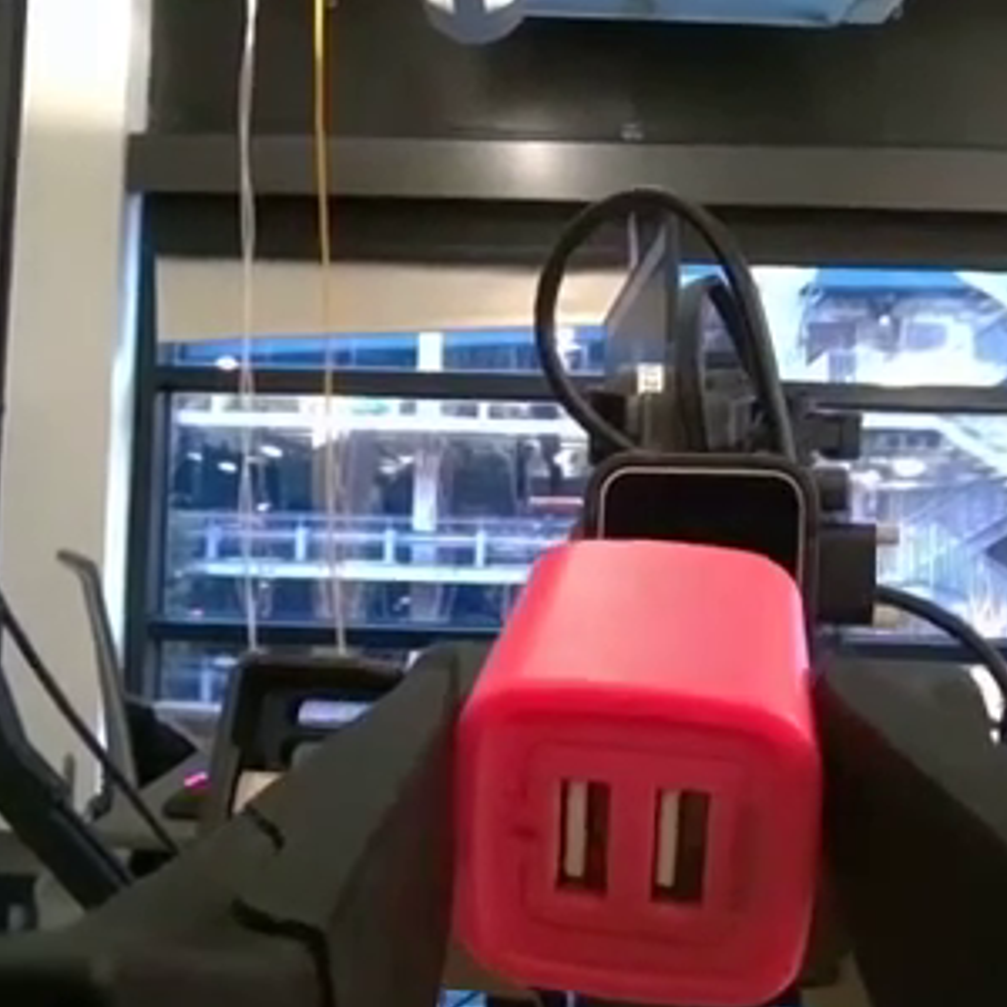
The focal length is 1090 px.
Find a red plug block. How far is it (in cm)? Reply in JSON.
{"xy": [636, 766], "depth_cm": 8.7}
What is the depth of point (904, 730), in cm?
8.8
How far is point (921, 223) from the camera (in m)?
3.399
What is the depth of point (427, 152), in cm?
338.7
